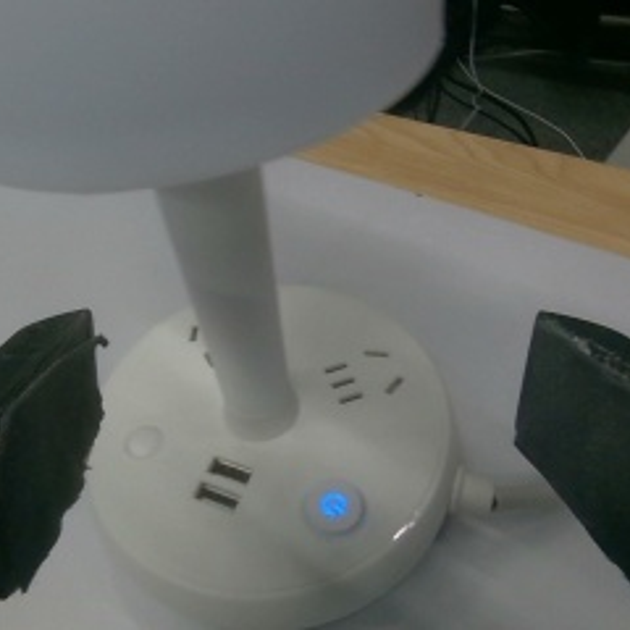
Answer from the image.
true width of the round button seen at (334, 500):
1.6cm
